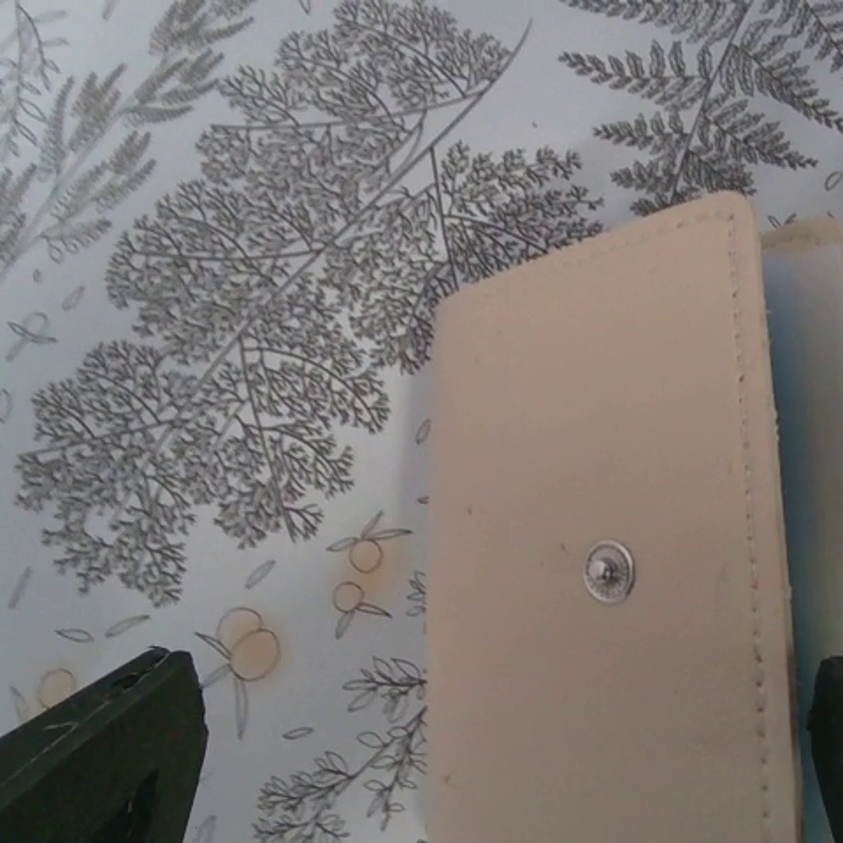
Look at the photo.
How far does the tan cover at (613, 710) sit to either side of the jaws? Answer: 1.5 cm to the right
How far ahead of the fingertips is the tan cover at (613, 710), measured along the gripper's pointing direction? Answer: 0.7 cm
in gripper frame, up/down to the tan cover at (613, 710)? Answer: 1.0 cm down
